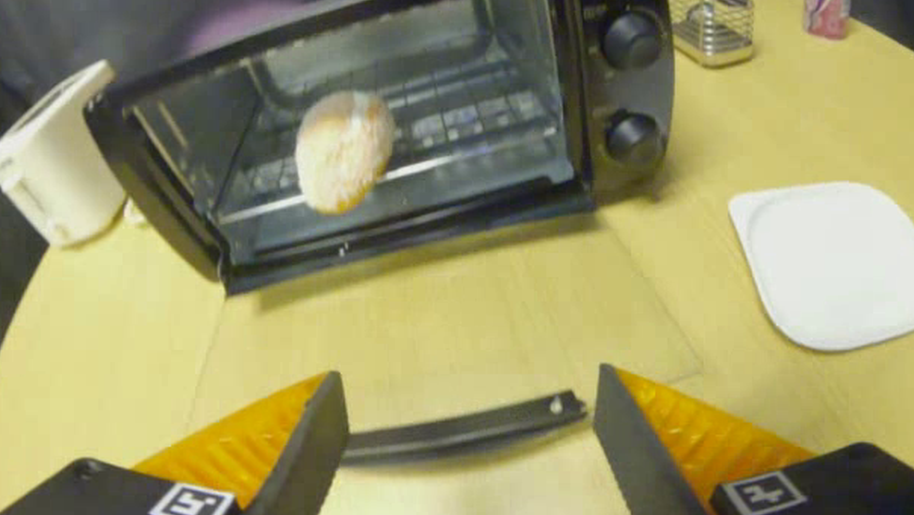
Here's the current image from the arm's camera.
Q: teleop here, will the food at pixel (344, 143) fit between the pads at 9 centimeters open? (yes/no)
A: Yes
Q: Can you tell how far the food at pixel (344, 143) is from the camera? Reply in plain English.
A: The z-distance from the camera to the food at pixel (344, 143) is 26.7 centimeters.
